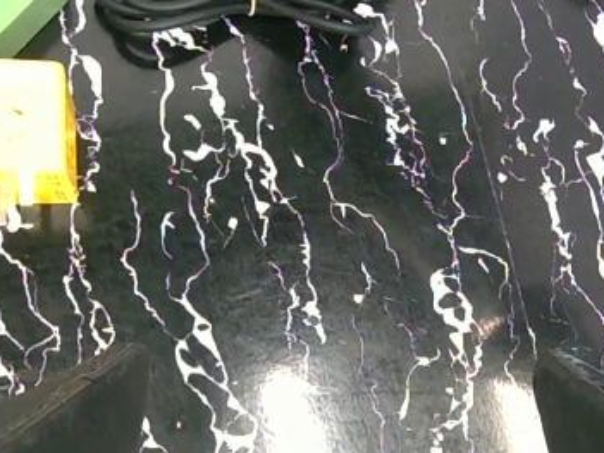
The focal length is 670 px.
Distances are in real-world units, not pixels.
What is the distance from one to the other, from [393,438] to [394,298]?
3.42 inches

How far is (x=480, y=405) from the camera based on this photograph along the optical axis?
0.42 meters

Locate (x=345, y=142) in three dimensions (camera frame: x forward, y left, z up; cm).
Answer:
(44.3, -2.9, 5.4)

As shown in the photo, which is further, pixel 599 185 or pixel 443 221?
pixel 599 185

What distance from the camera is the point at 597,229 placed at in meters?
0.47

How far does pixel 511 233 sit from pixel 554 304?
57 mm

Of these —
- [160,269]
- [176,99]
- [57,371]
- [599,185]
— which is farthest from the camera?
[599,185]

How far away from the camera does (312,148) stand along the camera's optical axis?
43.7 cm

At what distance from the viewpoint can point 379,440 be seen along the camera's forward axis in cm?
39.9

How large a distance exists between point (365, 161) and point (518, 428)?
0.660ft

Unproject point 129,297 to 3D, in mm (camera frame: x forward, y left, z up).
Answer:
(392, 98, -41)

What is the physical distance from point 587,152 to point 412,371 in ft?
0.70

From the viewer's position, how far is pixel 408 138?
1.488ft

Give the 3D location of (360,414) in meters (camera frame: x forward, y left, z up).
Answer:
(0.401, -0.036, -0.115)

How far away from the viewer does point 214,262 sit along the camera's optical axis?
1.334 ft

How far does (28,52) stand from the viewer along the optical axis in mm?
415

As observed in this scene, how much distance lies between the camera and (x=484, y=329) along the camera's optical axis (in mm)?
431

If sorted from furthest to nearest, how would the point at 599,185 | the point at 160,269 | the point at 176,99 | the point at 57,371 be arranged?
1. the point at 599,185
2. the point at 176,99
3. the point at 160,269
4. the point at 57,371

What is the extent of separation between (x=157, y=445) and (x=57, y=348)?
7.7 centimetres

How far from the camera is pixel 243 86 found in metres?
0.44

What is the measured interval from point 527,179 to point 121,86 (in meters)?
0.28

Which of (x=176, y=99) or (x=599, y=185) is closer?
(x=176, y=99)
